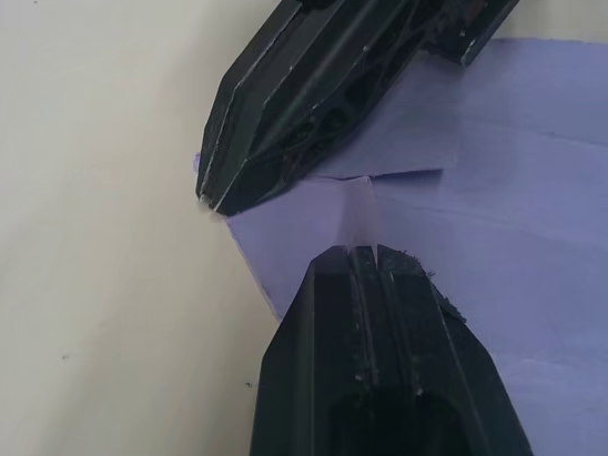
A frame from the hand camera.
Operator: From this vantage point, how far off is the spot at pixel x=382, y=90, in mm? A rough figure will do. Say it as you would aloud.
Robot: one hundred five millimetres
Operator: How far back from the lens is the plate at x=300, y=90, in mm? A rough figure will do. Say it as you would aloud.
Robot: not in this picture
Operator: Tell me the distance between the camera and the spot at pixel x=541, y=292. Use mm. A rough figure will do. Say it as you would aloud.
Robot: ninety-one millimetres
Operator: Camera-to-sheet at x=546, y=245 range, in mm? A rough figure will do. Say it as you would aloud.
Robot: ninety-six millimetres
